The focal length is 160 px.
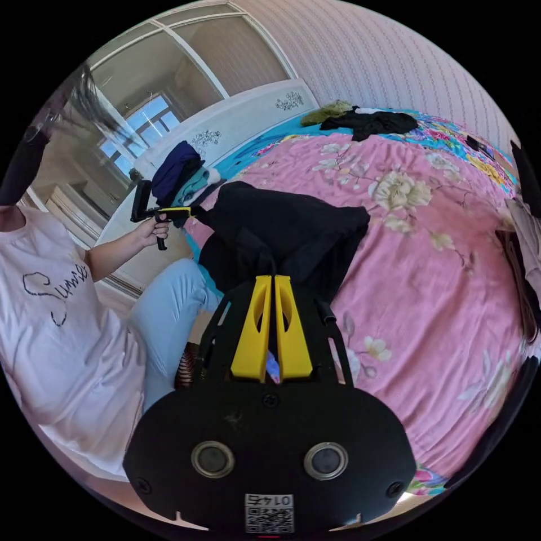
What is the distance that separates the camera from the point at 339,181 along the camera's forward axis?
384mm

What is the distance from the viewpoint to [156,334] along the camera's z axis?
1.151ft

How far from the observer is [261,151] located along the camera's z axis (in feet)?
2.79

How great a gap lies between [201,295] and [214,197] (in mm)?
475

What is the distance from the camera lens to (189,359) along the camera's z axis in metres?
0.41

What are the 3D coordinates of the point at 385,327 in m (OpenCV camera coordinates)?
(0.163, 0.074, 0.184)

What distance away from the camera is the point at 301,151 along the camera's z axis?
22.73 inches

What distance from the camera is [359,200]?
0.32 meters

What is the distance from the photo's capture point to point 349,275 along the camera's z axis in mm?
246

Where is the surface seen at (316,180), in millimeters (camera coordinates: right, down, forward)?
(143, -290, 425)

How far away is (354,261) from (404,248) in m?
0.10

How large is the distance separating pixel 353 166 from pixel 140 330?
795 mm

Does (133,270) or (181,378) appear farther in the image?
(133,270)

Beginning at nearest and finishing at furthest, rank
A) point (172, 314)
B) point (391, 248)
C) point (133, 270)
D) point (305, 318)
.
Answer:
point (305, 318) < point (391, 248) < point (172, 314) < point (133, 270)

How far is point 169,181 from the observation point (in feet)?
1.97

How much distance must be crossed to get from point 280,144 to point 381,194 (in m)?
0.78

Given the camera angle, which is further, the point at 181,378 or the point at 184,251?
the point at 184,251

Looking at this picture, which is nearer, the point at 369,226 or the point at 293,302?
the point at 293,302

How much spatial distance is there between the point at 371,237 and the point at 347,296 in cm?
12.6

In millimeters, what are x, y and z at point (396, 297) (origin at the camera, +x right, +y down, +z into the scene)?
(190, 34, 193)

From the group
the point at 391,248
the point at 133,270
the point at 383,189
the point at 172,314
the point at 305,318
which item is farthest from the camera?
the point at 133,270

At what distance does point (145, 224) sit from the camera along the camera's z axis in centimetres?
34.5

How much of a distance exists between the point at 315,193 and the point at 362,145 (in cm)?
35.3
